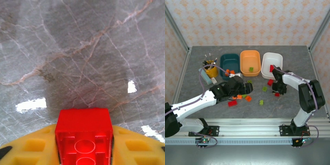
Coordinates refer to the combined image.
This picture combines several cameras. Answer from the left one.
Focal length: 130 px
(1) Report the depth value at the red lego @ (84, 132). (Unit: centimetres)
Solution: Close to 8.4 centimetres.
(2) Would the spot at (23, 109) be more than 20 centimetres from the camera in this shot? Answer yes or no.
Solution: No.
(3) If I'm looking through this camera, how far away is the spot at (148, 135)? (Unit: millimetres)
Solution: Around 105 millimetres.
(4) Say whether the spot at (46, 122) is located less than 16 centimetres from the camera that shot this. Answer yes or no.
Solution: Yes.
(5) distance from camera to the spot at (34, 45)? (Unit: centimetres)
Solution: I'd estimate 7.7 centimetres.
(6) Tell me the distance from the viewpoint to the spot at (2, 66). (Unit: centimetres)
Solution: It's roughly 8.3 centimetres from the lens.
